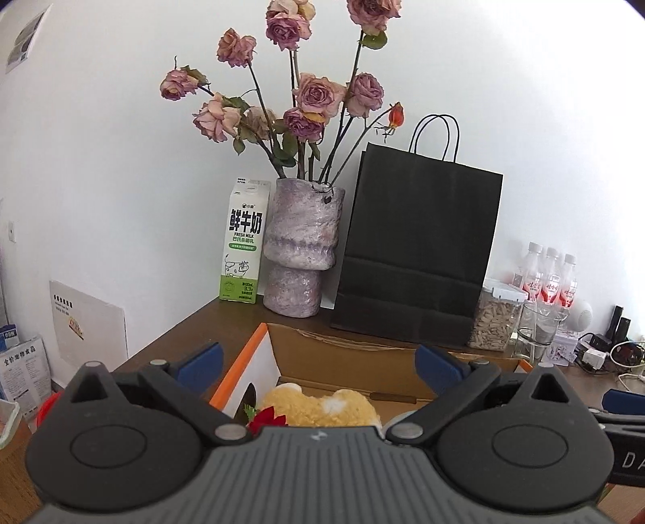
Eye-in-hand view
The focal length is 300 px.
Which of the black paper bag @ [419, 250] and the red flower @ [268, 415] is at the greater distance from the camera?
The black paper bag is the more distant one.

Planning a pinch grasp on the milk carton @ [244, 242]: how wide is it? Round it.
Probably around 3 inches.

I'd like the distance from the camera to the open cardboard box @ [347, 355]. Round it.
Roughly 13 inches from the viewpoint.

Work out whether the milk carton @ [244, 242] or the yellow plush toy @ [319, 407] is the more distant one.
The milk carton sits farther back.

